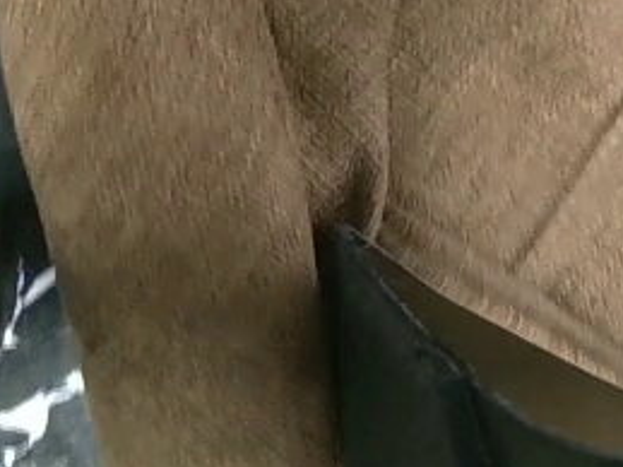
Q1. How much distance separates the camera from the point at (x=443, y=3)? Roughly is fine.
A1. 147 millimeters.

Q2. Depth reading at the point at (x=431, y=169)? Roughly is fine.
A2. 158 millimeters.

Q3. Tell me if the point at (x=559, y=68) is nearer to the camera than 300 millimeters. (Y/N)
A3. Y.

Q4. How far back from the lens is the point at (x=402, y=49)? Roughly is fine.
A4. 148 millimeters.

Q5. how far away is the point at (x=381, y=381) from the camera in this shot
Roughly is fine.
A5. 111 millimeters.

